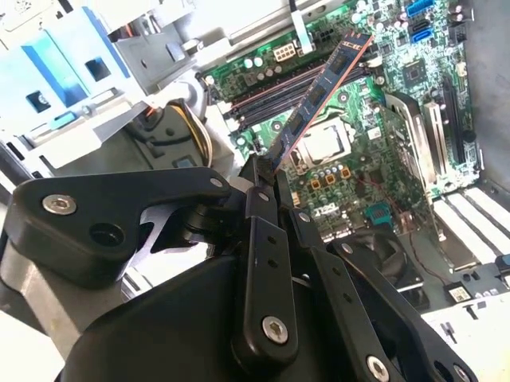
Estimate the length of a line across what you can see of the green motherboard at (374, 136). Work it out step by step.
True size ≈ 25.0 cm
Edges: (317, 20), (418, 225)
Size in pixels = √((418 - 317)² + (225 - 20)²) = 229 px
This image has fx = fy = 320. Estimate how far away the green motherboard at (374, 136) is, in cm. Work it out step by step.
Depth = focal length · true size / size in pixels = 320 · 25.0 / 229 = 34.9 cm
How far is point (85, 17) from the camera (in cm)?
16.0
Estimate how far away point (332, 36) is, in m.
0.296
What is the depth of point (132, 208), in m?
0.080
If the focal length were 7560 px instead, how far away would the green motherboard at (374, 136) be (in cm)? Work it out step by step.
Depth = focal length · true size / size in pixels = 7560 · 25.0 / 229 = 825.3 cm
